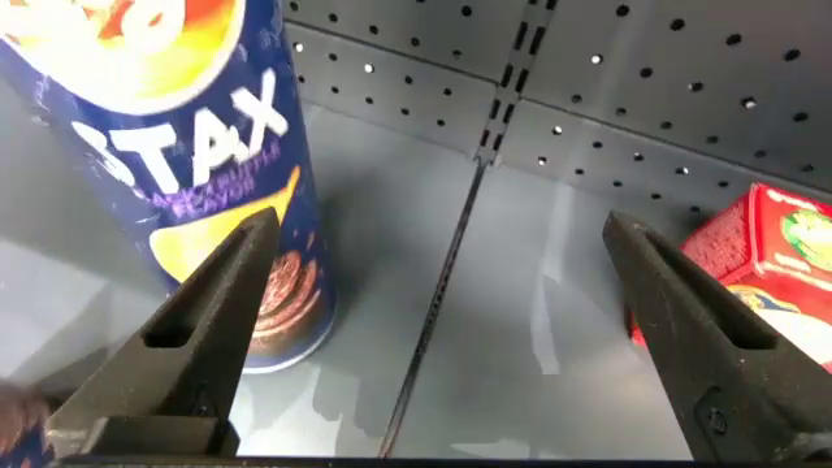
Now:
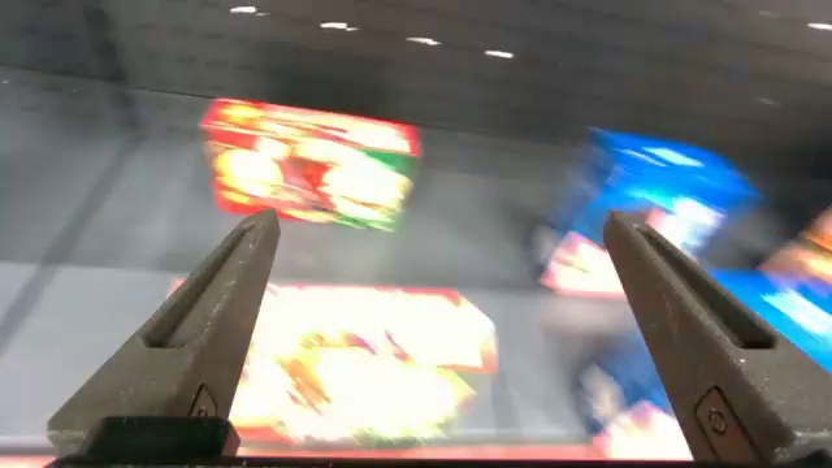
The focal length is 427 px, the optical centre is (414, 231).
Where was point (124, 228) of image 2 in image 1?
[487, 334]
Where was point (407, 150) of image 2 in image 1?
out of view
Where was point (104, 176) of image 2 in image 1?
[454, 226]
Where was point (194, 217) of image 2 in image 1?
[585, 336]
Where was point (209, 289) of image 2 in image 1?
on the gripper
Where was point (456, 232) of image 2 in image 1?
out of view
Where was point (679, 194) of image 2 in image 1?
out of view
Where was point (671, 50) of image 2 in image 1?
out of view
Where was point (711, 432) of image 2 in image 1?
on the gripper
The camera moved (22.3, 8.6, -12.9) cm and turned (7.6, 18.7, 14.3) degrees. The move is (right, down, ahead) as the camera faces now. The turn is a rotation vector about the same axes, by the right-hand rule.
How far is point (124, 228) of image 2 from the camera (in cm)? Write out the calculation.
In image 1: (487, 334)
Lens distortion: small
With the camera's turn undone = (487, 334) rotated by (-7.6, -18.7, -14.3) degrees = (379, 390)
Shift in x = 379 - 124 = 255 px
Pixels from centre = 379 - 414 = -35 px
Depth = (focal length * move right - pixels from centre * move ahead) / shift = (427 * 22.3 - (-35) * (-12.9)) / 255 = (9522.1 - 451.5) / 255 = 9070.6 / 255 = 35.6 cm
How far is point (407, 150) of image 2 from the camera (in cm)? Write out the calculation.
In image 1: out of view, so can't triangulate
Depth by eye ≈ 33.8 cm
